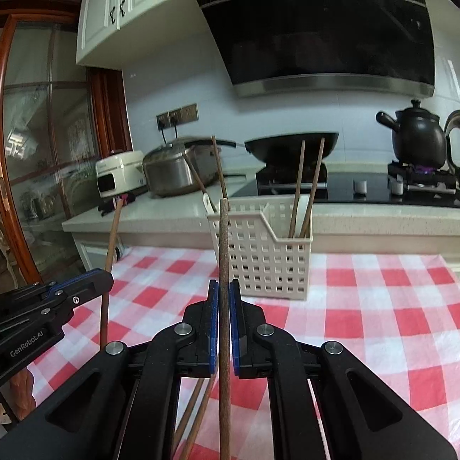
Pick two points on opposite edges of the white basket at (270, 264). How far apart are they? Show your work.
Actual span ≈ 16.0 cm
Edges: (270, 196), (270, 297)
Span in the image = 297 - 196 = 101 px
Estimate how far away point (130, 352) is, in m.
0.07
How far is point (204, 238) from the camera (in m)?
0.53
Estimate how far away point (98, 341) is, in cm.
27.8
